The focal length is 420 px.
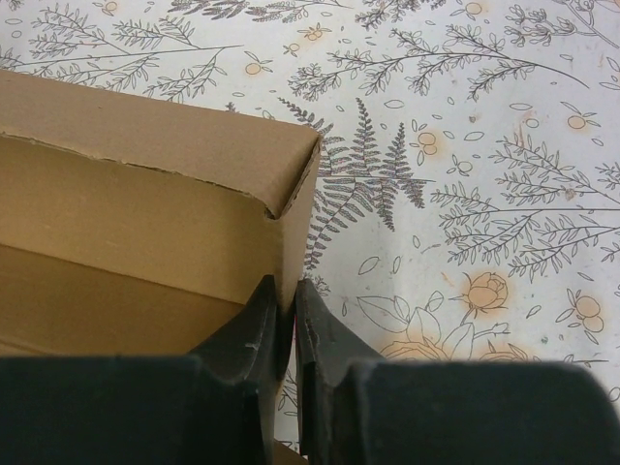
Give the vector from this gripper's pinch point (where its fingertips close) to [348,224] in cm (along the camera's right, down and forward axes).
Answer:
(2.7, -2.4, 6.2)

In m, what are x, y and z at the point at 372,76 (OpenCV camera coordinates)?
(0.035, -0.088, 0.238)

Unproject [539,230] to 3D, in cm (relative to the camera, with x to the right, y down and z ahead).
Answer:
(11.1, -0.1, 20.7)

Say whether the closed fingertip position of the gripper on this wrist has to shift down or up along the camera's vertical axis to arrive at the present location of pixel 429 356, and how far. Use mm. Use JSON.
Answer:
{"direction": "down", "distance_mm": 36}

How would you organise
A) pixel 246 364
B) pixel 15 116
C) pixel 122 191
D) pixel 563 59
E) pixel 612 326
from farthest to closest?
pixel 563 59
pixel 612 326
pixel 122 191
pixel 15 116
pixel 246 364

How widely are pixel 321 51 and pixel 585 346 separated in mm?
202

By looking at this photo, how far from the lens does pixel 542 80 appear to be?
9.22 inches

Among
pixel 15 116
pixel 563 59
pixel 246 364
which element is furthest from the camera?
pixel 563 59

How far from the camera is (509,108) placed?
0.229 metres

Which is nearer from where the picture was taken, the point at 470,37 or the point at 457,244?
the point at 457,244

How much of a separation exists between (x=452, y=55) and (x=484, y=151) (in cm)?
6.2

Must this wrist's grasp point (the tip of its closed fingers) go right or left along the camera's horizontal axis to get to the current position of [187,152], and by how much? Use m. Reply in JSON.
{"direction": "left", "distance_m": 0.026}

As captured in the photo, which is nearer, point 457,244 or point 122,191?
point 122,191

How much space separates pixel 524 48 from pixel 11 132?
0.253m

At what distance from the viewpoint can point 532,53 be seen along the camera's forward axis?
240 mm

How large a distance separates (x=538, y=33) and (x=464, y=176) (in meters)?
0.103

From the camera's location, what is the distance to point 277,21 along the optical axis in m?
0.252

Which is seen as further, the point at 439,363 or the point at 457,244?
the point at 457,244

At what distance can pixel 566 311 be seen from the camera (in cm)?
19.5

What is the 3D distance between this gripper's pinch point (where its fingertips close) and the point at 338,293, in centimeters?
5.6

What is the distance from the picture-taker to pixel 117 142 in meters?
0.116

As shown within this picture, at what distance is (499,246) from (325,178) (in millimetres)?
91

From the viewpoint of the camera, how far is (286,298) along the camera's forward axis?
123mm

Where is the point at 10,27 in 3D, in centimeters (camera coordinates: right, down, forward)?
(-19.2, -13.1, 25.7)

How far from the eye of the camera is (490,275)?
0.659ft

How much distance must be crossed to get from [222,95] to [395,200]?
0.114 m

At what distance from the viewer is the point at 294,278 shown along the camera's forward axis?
13.1 centimetres
